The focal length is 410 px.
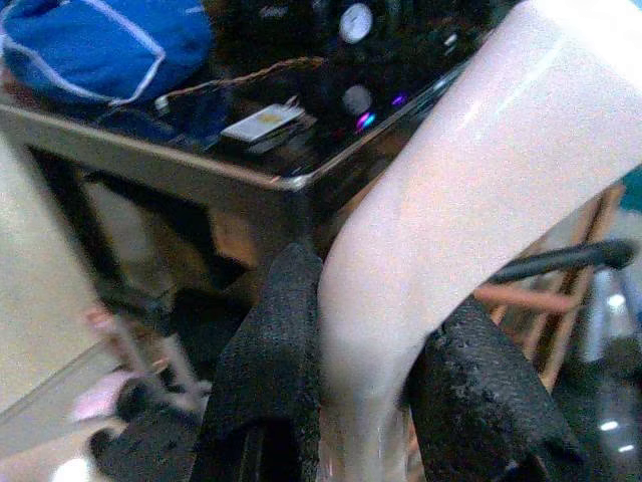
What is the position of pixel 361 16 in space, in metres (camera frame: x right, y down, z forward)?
(0.063, -0.335, 0.621)

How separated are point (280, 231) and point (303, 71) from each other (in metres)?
0.34

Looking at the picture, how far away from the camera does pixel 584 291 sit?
1.941 ft

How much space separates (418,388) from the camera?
0.07 meters

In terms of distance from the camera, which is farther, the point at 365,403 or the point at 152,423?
the point at 152,423

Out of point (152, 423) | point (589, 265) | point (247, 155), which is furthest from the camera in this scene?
point (152, 423)

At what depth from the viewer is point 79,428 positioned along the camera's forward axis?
92.0 cm

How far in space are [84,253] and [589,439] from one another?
1.00 meters

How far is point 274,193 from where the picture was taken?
391mm

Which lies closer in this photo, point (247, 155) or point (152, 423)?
point (247, 155)

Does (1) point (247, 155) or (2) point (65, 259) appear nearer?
(1) point (247, 155)

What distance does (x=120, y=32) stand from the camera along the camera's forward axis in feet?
1.77

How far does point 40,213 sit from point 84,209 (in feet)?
0.37

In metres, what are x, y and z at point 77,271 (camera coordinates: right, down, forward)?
(-0.598, 0.089, 0.997)

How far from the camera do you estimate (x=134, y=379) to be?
89.6 centimetres

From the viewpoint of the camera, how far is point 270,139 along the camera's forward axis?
0.44 meters

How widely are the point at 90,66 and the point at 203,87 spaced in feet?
0.49

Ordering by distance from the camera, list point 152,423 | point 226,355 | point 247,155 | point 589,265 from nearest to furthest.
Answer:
point 226,355
point 247,155
point 589,265
point 152,423

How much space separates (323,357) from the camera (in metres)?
0.07

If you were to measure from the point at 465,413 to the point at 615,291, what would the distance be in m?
0.69

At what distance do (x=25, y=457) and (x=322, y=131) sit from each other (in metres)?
0.98

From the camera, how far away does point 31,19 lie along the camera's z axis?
0.56 m

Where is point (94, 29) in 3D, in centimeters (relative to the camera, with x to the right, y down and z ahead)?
(-30.2, -27.5, 54.2)
